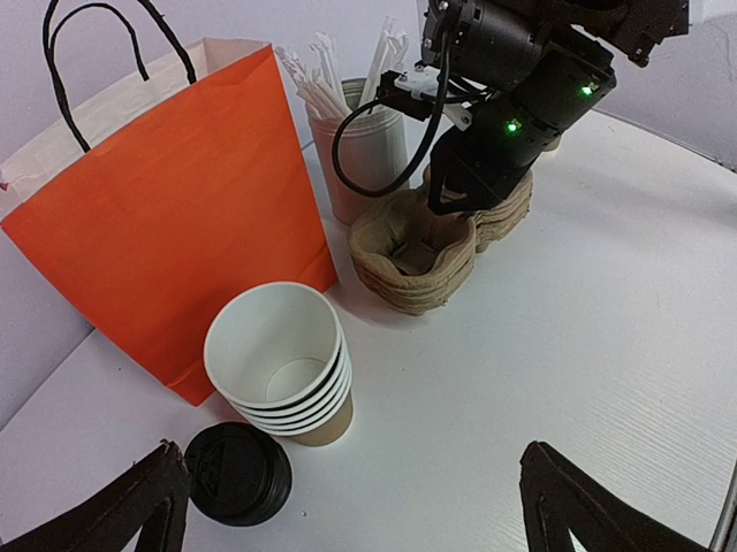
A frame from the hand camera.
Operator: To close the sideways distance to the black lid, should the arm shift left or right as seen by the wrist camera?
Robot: left
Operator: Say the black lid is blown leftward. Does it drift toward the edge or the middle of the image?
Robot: the edge
